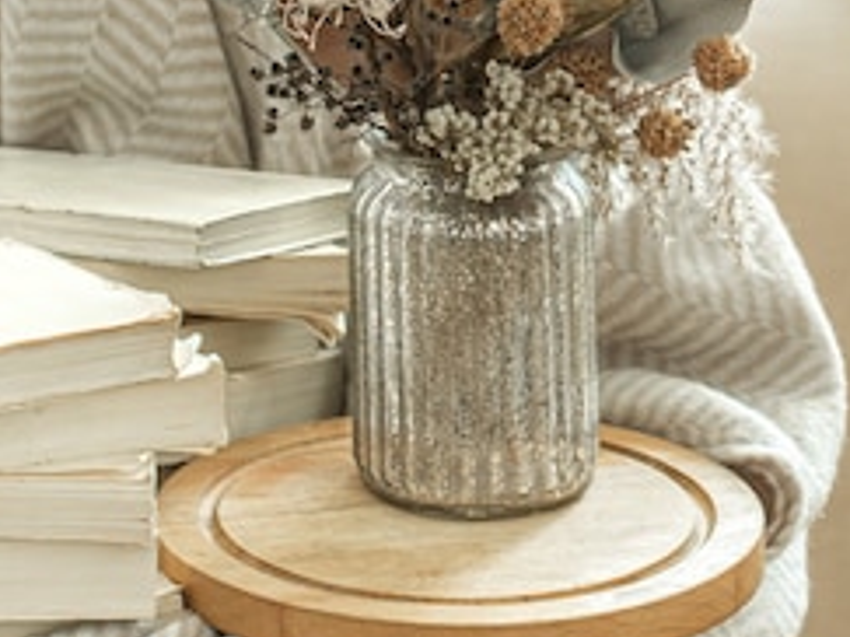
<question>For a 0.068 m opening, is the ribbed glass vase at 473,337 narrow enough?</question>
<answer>no</answer>
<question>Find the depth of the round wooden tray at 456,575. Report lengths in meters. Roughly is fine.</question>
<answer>2.0 m, roughly.</answer>
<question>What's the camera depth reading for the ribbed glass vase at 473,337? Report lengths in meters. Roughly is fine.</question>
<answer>2.0 m, roughly.</answer>
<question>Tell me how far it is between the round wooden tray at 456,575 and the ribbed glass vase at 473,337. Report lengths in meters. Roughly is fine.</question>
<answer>I'd say 0.1 m.</answer>
